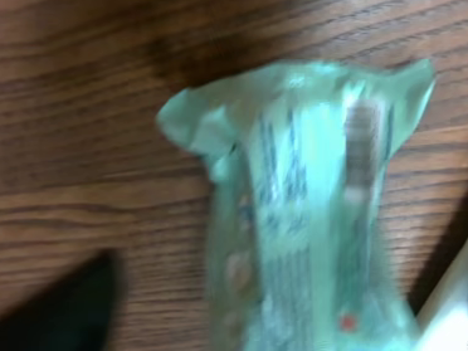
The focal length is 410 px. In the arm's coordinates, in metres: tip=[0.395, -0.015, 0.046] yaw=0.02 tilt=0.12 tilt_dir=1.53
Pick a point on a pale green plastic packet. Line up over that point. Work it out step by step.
Pale green plastic packet: at (296, 128)
Going straight down, the gripper lands at: (287, 220)
Gap right in the image ≈ 0.003 m
Gap up in the image ≈ 0.026 m
Image right, in the arm's axes = (cos(yaw), sin(yaw)) = (cos(0.02), sin(0.02)) = (1.000, 0.020)
Image up, in the arm's axes = (-sin(yaw), cos(yaw)) = (-0.020, 1.000)
Move = gap right × image right + gap up × image up = 0.003 × (1.000, 0.020) + 0.026 × (-0.020, 1.000) = (0.002, 0.026) m
Goal = tip + move = (0.395, -0.015) + (0.002, 0.026) = (0.397, 0.011) m
Distance to move = √(0.002² + 0.026²) = 0.026 m
Lined up already (within 0.02 m)? 0.026 ≥ 0.02, so no
